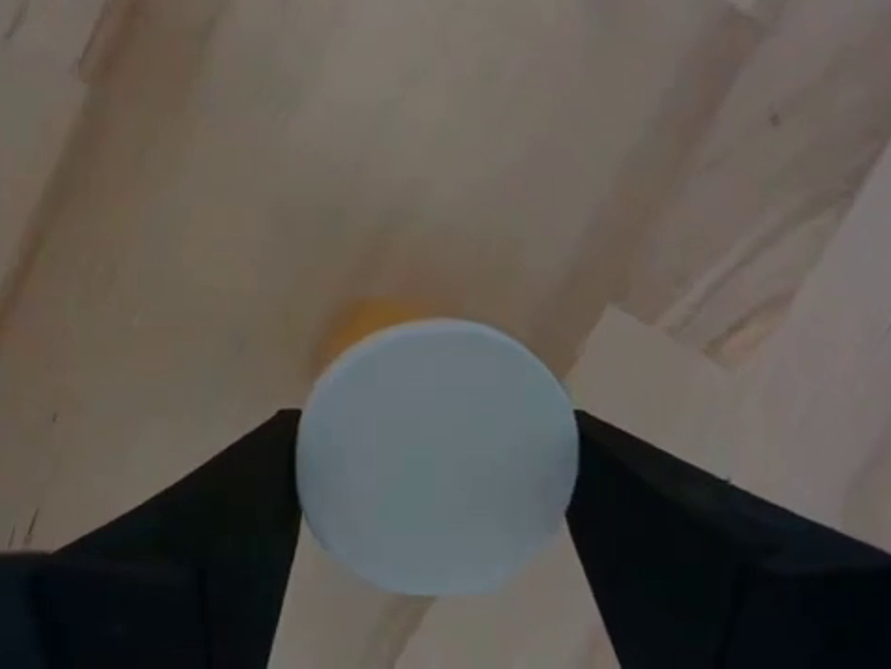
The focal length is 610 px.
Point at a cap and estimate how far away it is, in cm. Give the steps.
Location: (437, 455)
Opposite edges: (301, 419), (571, 494)
Size in the image = √((571 - 301)² + (494 - 419)²) = 280 px
Real size ≈ 4.3 cm
Depth = focal length · real size / size in the image = 610 · 4.3 / 280 = 9.4 cm
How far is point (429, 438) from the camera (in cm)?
9.2
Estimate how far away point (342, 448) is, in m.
0.09
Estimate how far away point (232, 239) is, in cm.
15.1
